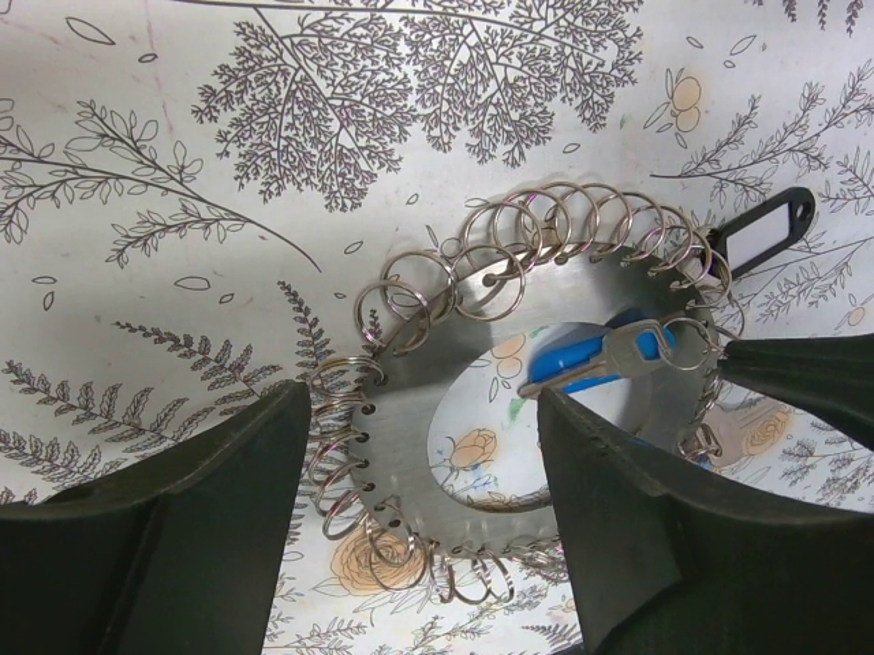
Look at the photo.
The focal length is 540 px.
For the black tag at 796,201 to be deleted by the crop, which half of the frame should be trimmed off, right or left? right
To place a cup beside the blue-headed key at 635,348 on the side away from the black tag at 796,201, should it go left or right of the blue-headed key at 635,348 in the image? left
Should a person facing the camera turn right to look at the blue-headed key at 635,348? no
